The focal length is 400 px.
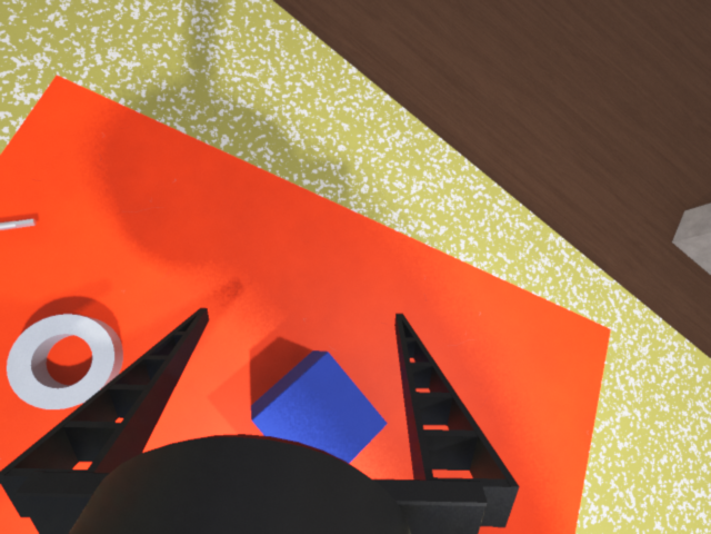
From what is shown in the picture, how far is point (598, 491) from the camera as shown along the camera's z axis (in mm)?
337

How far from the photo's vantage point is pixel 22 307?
10.02 inches

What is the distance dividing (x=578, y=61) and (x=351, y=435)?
78.46 inches

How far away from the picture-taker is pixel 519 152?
1517 millimetres

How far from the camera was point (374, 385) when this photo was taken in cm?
30.4

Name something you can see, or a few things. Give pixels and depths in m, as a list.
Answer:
- cube [319,408]: 0.235 m

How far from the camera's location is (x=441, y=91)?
4.842 ft

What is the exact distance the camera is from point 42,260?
0.26 metres

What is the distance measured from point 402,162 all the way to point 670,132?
2.02m

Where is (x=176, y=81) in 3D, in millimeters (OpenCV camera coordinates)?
(-139, -144, 309)

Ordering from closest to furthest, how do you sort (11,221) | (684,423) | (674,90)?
1. (11,221)
2. (684,423)
3. (674,90)

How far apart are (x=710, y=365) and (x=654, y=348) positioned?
0.231ft

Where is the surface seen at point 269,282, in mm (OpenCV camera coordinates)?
(-65, 11, 298)

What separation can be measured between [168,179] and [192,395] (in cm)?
15.6

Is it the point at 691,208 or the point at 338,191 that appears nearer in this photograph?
the point at 338,191

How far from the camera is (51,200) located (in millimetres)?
270

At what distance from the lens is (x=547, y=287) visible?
363 mm

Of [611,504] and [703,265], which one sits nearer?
[611,504]
